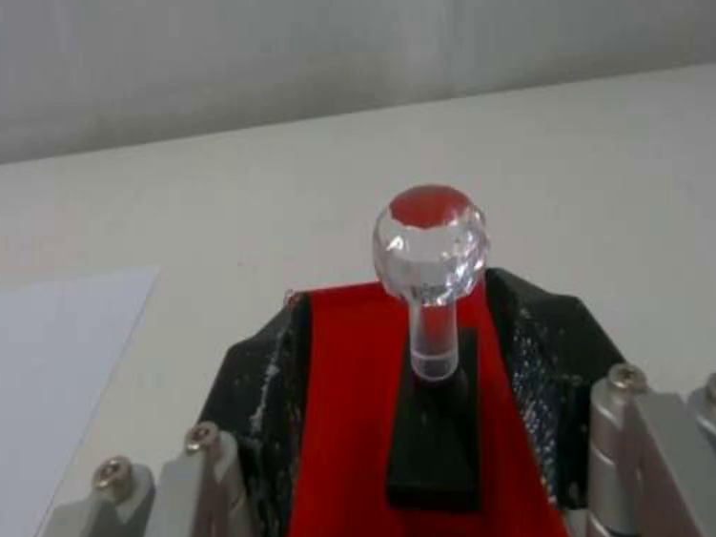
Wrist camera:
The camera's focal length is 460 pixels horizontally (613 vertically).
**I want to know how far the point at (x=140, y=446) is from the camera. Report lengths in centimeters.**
The depth is 19.1 centimeters.

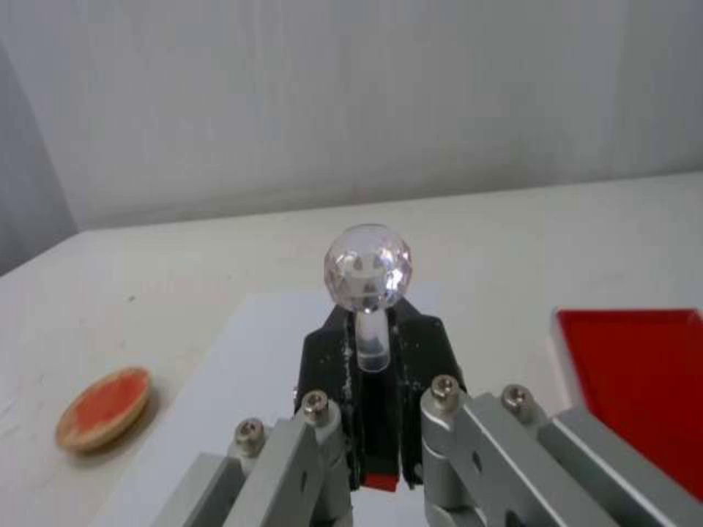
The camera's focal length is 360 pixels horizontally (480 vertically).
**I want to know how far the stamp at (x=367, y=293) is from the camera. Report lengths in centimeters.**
The depth is 10.4 centimeters.

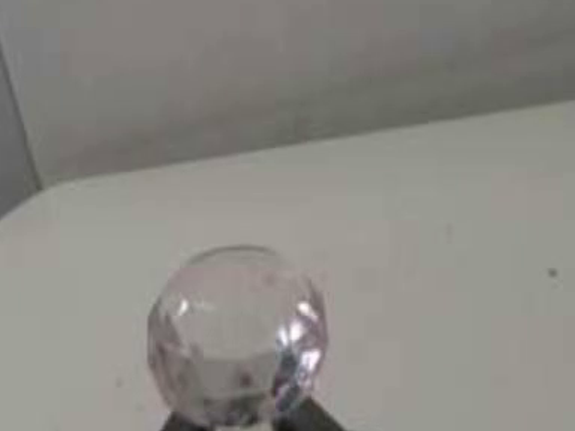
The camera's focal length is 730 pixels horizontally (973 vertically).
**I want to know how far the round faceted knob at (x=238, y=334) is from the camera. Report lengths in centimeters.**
The depth is 10.4 centimeters.

